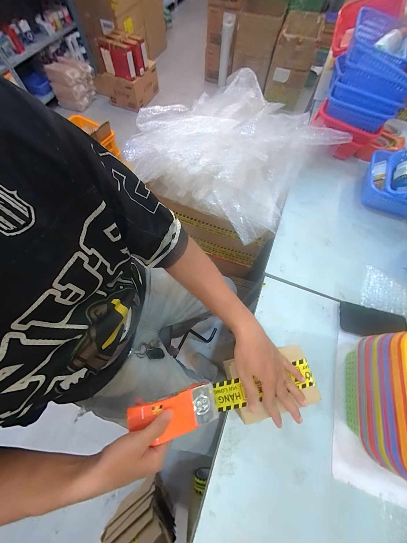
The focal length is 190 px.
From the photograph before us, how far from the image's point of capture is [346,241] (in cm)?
63.2

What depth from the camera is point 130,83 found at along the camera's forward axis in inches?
71.81

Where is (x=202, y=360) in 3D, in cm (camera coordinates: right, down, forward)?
(-0.8, 52.3, 113.0)

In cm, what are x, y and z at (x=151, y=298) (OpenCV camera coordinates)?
(-13.9, 7.1, 51.0)

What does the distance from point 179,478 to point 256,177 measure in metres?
1.354

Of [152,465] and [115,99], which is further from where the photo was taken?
[115,99]

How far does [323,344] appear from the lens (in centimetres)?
48.8

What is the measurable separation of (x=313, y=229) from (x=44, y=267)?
69.8 cm

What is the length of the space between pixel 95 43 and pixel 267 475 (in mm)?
3139

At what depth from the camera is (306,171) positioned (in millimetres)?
746

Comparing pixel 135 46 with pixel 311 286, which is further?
pixel 135 46

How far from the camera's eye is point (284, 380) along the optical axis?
0.350 metres

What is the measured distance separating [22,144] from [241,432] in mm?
575

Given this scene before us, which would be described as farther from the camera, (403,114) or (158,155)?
(403,114)

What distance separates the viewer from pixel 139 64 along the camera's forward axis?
1.755m

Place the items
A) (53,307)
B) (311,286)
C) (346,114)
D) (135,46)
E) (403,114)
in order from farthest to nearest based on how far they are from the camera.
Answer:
(135,46)
(403,114)
(346,114)
(311,286)
(53,307)

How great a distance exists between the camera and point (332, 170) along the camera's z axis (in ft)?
2.535

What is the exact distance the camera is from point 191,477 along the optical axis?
90.9cm

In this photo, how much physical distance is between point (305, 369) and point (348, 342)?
0.209m

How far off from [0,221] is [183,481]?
1272 mm

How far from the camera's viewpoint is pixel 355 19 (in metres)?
0.886

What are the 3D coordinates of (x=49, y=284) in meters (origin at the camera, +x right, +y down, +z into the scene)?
(-0.168, 0.014, 0.209)

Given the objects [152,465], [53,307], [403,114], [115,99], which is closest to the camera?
[53,307]
